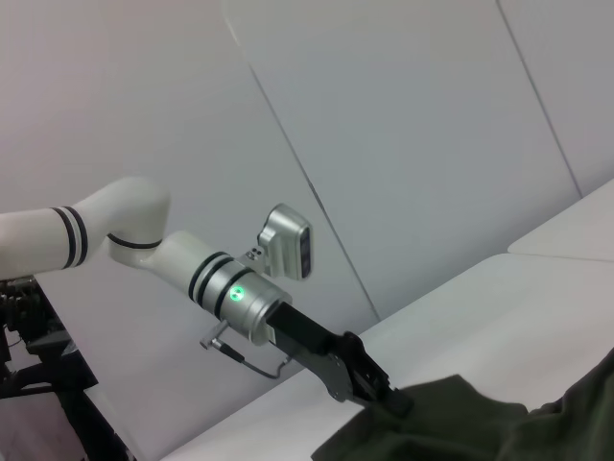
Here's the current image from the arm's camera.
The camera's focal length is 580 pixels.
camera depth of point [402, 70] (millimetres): 908
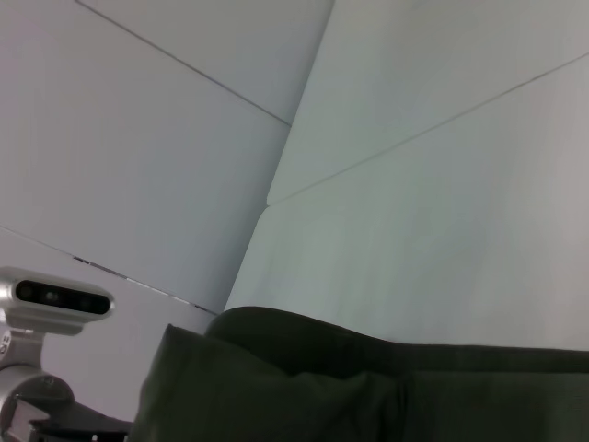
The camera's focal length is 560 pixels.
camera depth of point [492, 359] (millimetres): 383
